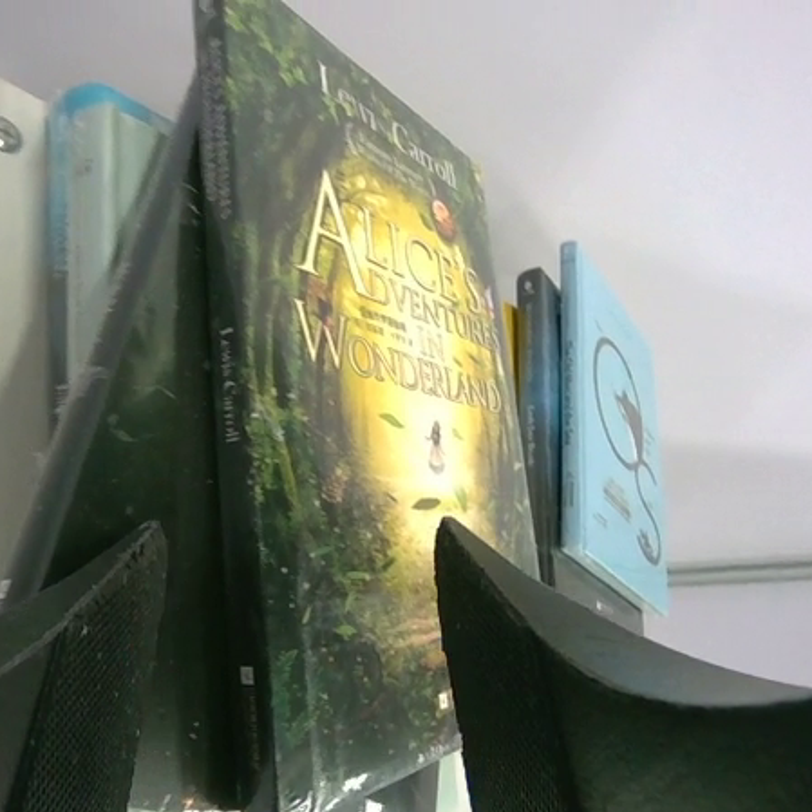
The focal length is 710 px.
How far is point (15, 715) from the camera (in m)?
0.072
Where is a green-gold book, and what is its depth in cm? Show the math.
Position in the image: (368, 420)
Endpoints: (350, 60), (394, 780)
Size in the image = sqrt((394 - 350)**2 + (780 - 60)**2) = 721 px
Physical size ~ 21.3 cm
Distance from the camera = focal length * physical size / size in the image = 710 * 21.3 / 721 = 21.0 cm
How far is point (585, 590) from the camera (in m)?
0.399
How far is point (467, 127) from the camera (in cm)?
48.0
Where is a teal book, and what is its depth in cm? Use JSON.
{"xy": [612, 474], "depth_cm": 43.1}
